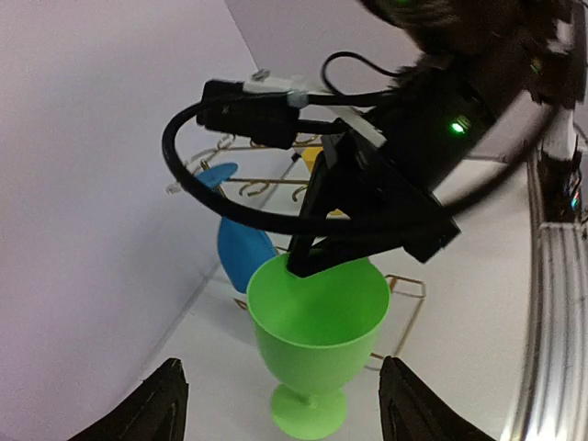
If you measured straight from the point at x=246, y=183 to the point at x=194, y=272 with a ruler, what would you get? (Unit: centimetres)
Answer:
Around 29.8cm.
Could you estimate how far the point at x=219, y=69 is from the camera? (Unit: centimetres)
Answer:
77.5cm.
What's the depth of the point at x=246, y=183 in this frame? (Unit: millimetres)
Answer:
Its depth is about 898mm.
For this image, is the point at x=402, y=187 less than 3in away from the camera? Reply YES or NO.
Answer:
NO
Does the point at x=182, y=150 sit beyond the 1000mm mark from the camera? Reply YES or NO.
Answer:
NO
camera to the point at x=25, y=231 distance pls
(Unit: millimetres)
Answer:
Close to 433mm.
